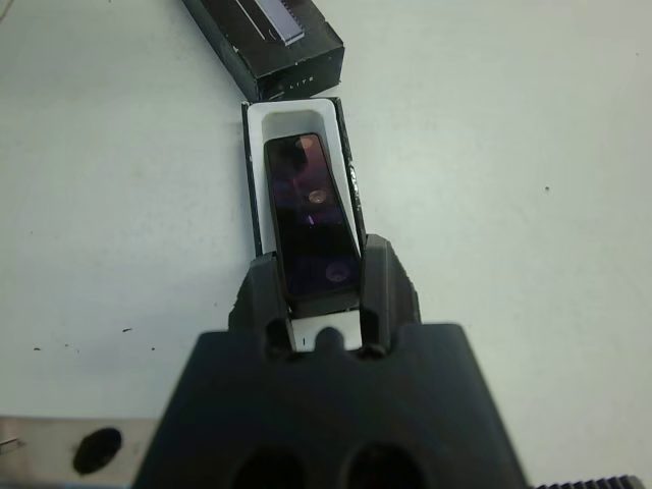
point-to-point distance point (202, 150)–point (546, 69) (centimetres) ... 23.3
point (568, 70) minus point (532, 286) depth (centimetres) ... 4.6
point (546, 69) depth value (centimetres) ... 20.6
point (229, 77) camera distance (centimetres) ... 16.9
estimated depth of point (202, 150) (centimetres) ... 15.6
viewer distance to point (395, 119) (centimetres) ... 17.8
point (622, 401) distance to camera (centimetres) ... 15.3
